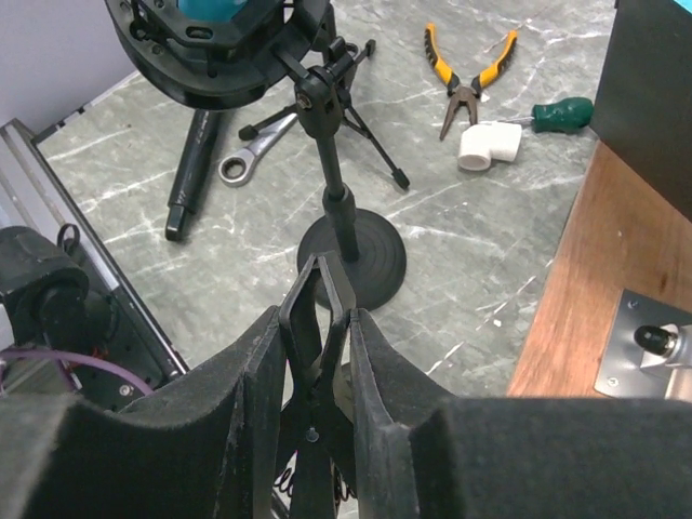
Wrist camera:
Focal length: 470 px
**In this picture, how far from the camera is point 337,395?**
About 128 millimeters

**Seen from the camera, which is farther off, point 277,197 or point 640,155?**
Point 277,197

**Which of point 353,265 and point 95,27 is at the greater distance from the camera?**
Point 95,27

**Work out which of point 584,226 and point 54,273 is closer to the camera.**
Point 54,273

